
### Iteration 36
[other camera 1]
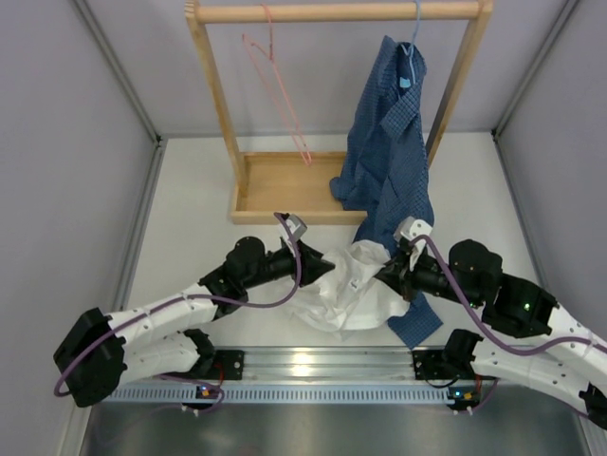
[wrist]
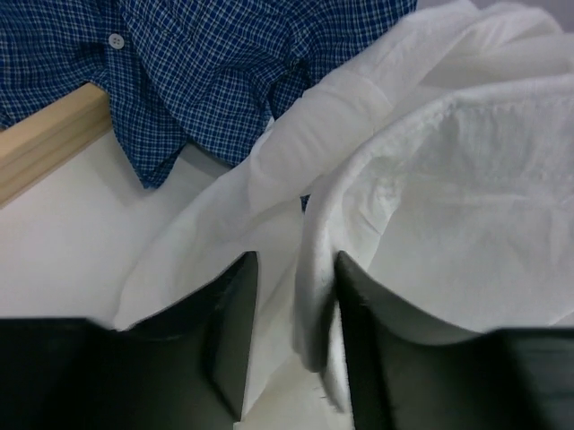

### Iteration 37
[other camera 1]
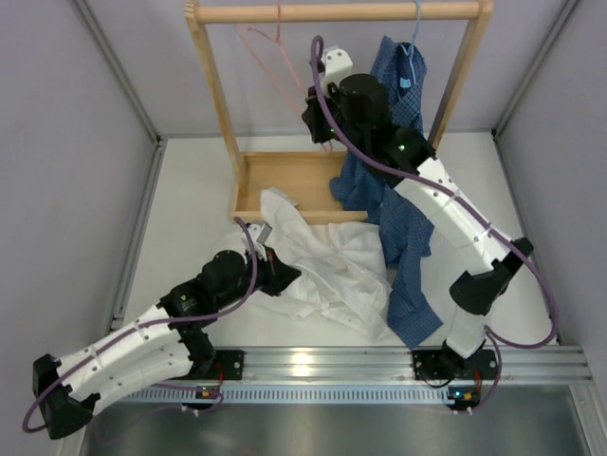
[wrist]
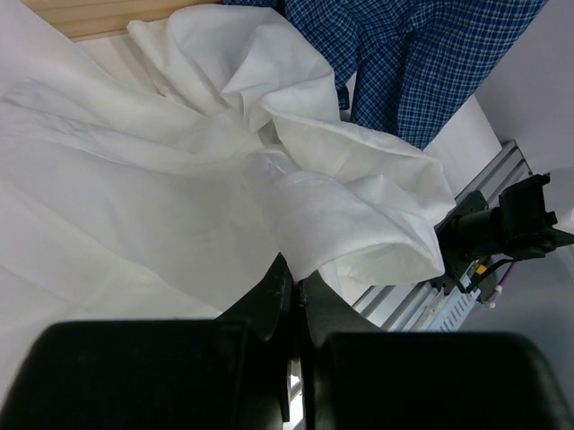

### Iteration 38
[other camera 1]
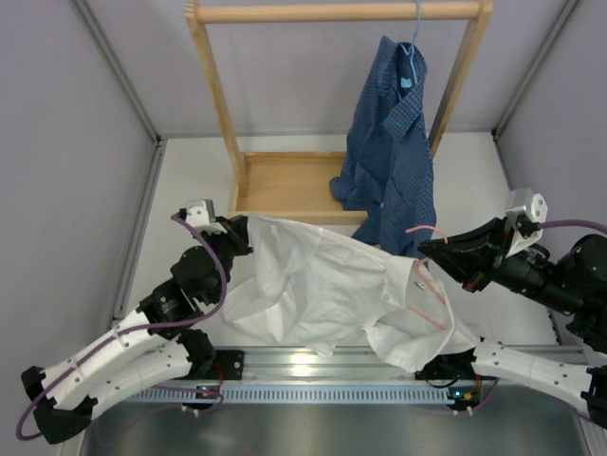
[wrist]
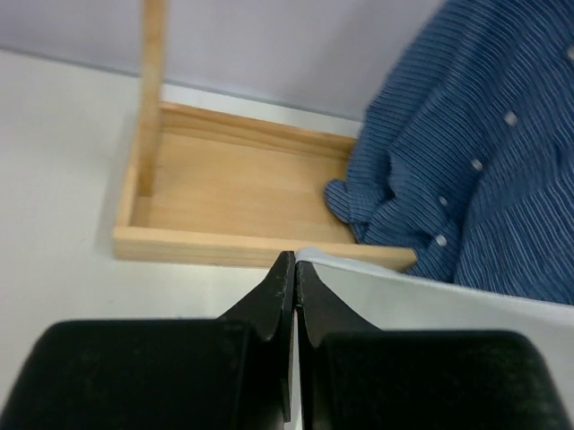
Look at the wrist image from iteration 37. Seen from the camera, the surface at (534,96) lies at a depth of 624 mm.
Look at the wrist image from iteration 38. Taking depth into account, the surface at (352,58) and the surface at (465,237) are 401 mm apart.
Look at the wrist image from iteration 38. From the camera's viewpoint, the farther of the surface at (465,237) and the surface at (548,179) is the surface at (465,237).
